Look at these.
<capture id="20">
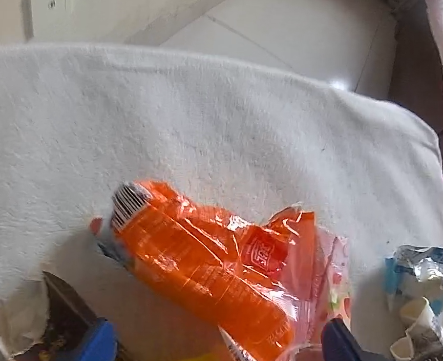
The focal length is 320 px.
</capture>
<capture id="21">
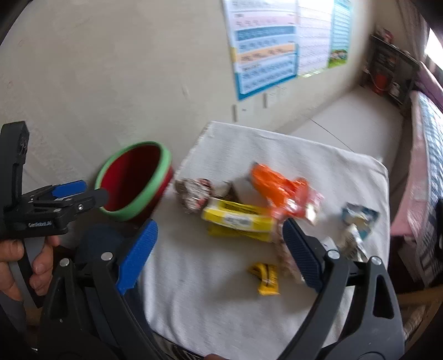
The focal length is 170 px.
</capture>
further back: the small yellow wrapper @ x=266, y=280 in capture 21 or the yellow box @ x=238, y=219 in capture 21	The yellow box
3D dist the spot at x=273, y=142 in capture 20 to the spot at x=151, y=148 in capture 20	3.7 inches
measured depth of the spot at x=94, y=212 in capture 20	7.1 inches
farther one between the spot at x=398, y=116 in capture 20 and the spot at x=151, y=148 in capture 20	The spot at x=398, y=116 in capture 20
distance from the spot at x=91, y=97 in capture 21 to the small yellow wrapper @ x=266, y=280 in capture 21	21.6 inches
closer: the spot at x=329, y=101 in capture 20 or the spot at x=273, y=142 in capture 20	The spot at x=273, y=142 in capture 20
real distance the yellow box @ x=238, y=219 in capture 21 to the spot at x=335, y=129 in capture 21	45.3 inches
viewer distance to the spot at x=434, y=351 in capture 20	7.0 inches
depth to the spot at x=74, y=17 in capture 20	18.1 inches
